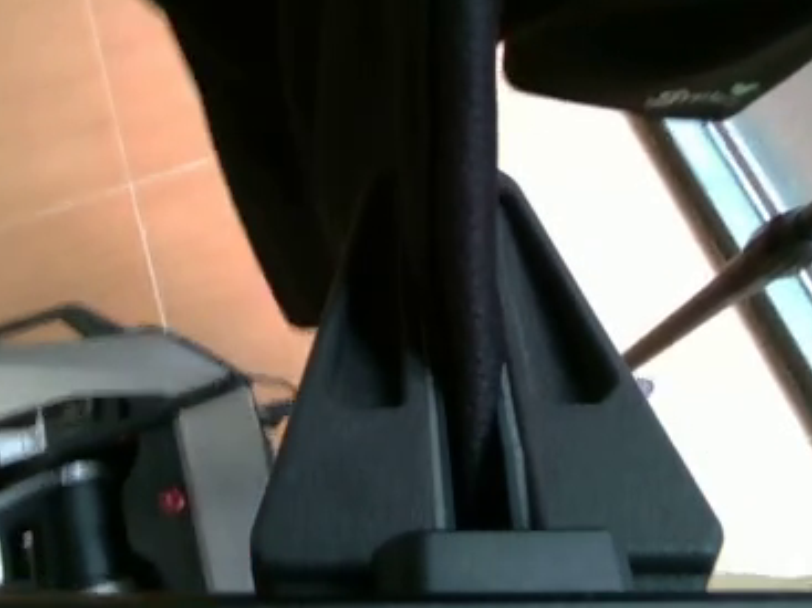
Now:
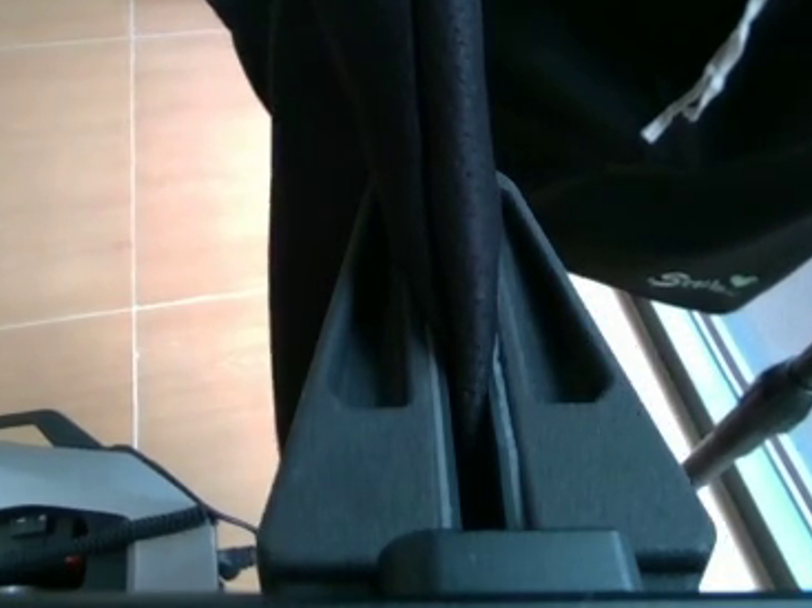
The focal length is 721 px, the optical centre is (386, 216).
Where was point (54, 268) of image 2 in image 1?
[40, 157]
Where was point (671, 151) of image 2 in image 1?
out of view
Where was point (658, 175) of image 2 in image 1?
[650, 3]
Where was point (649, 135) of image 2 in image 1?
out of view
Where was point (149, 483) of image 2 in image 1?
[181, 358]
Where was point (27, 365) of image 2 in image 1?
[39, 258]
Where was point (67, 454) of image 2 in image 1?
[97, 342]
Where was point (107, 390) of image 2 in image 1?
[121, 268]
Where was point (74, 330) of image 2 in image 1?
[76, 216]
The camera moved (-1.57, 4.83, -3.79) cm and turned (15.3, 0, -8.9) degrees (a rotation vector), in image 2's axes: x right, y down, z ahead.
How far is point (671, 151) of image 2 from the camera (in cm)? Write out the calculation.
Same point in image 1: out of view, so can't triangulate
Depth by eye ≈ 51.4 cm
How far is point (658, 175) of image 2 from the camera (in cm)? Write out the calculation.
Same point in image 1: (650, 3)
Lens distortion: small
With the camera's turn undone = (650, 3) rotated by (-15.3, 0, 8.9) degrees = (655, 242)
Disparity in y = 242 - 175 = 67 px
Pixels from centre = 242 - 216 = 26 px
Depth = (focal length * move down - pixels from centre * move ahead) / disparity = (721 * 4.83 - 26 * (-3.79)) / 67 = (3482.43 - (-98.54)) / 67 = 3580.97 / 67 = 53.4 cm
